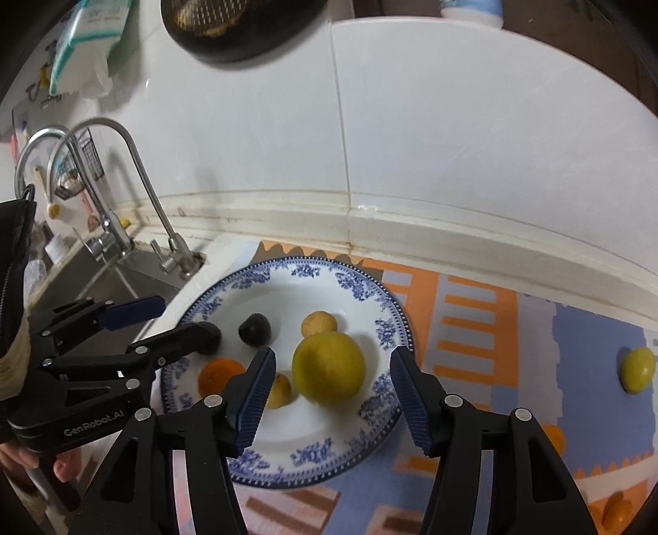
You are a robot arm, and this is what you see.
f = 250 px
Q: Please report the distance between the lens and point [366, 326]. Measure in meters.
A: 0.203 meters.
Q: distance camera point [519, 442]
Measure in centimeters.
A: 4.8 centimeters.
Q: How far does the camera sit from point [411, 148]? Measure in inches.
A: 7.9 inches.
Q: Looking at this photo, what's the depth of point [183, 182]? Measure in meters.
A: 0.342 meters.
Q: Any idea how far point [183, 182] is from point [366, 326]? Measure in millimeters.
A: 367 millimeters.
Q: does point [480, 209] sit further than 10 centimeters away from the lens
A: Yes.
